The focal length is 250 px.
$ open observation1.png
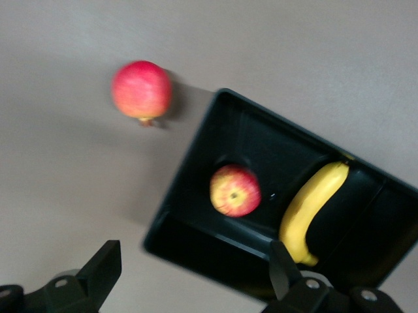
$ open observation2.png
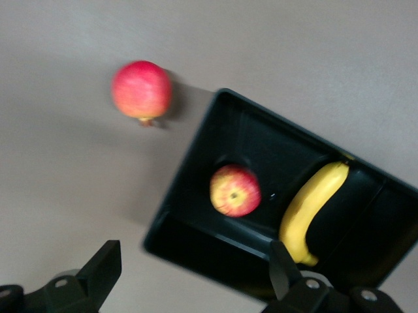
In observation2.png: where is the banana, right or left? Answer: Right.
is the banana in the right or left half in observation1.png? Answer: Right.
